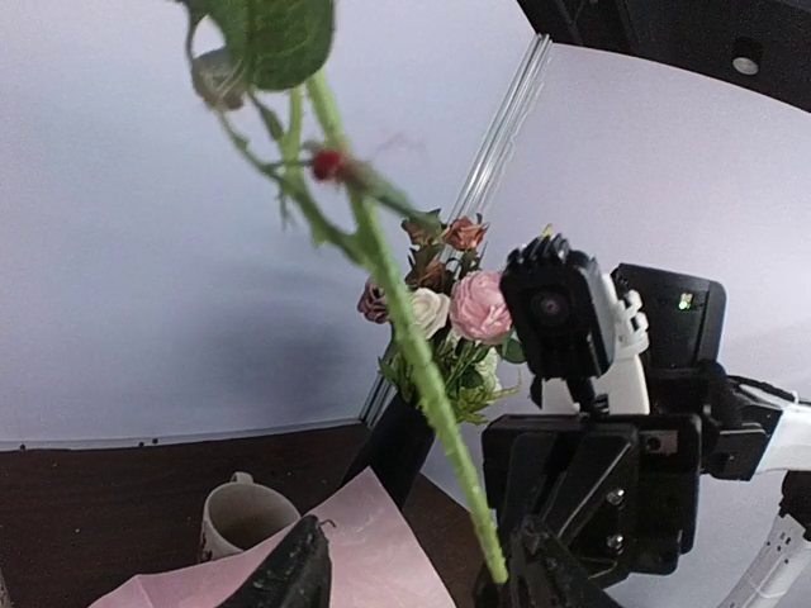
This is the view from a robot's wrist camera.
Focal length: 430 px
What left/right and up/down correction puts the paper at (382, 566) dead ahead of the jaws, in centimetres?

3 centimetres left, 26 centimetres down

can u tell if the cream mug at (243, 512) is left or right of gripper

left

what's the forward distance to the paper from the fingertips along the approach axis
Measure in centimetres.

15 centimetres

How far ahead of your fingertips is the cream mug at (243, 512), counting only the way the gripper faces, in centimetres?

19 centimetres

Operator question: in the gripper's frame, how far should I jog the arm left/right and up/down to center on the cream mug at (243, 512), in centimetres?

17 centimetres left, 24 centimetres down

